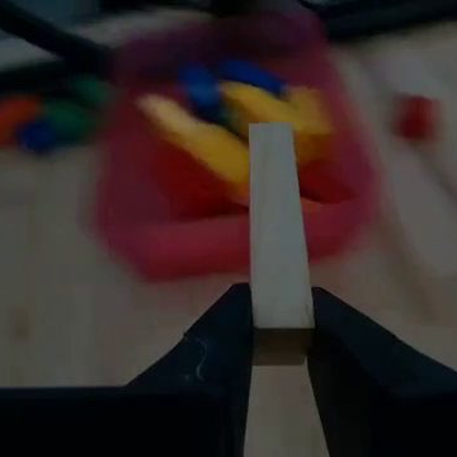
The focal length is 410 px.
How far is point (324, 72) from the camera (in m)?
0.340
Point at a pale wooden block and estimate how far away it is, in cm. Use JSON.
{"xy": [279, 264], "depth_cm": 9.9}
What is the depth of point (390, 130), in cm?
37.2
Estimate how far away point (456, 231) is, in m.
0.299
